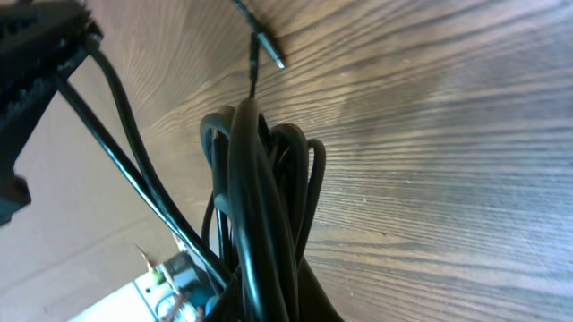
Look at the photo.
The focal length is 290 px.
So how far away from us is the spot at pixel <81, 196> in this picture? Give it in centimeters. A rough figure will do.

Looks like 77 cm.

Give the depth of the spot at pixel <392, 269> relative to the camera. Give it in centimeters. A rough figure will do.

I'd estimate 22 cm.

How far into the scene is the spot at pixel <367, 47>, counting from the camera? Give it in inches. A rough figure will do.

I'd estimate 6 in.

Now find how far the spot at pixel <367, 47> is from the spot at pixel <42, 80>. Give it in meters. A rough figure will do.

Best guess: 0.15 m.

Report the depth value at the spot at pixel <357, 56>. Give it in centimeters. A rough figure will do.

The depth is 17 cm.

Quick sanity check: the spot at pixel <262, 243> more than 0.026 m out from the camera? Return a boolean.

True

